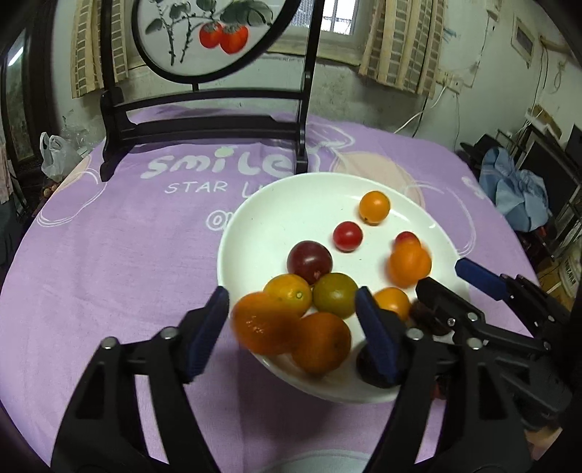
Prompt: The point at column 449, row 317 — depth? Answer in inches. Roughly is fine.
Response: Estimated at 4in.

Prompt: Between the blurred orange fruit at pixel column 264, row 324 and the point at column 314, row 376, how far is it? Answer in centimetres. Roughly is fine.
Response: It's about 6cm.

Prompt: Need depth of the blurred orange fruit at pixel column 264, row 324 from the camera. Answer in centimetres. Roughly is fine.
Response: Maybe 11cm.

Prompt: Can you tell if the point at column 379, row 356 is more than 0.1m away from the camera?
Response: no

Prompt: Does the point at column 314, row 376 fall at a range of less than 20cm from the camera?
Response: yes

